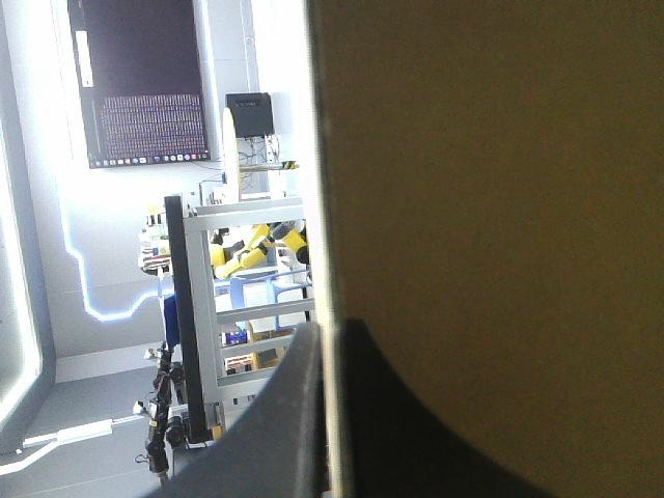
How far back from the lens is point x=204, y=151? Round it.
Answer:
The camera is 481 cm from point x=204, y=151.
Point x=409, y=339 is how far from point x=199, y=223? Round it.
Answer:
Close to 167 cm.
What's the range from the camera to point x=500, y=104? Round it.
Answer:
Estimated at 11 cm.
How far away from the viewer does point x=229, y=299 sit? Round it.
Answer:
It's about 432 cm away.
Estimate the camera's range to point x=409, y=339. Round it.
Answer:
About 11 cm from the camera.
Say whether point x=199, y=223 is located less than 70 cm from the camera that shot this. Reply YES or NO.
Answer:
NO
